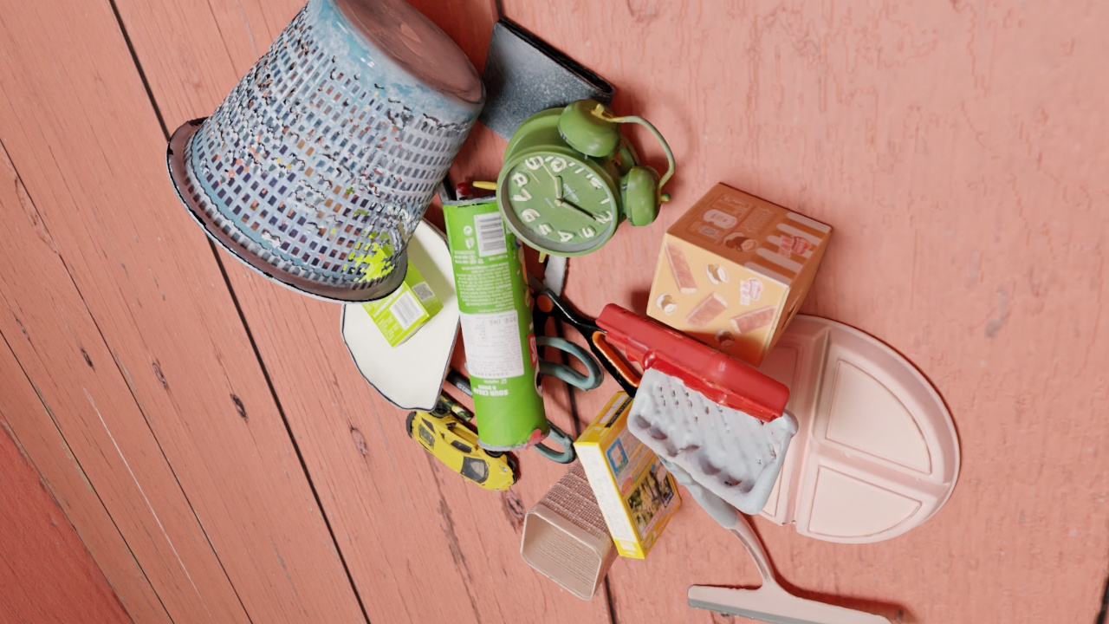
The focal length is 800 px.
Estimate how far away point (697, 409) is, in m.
0.578
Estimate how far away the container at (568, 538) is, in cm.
83.4
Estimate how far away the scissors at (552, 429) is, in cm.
81.2
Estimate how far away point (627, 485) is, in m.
0.759
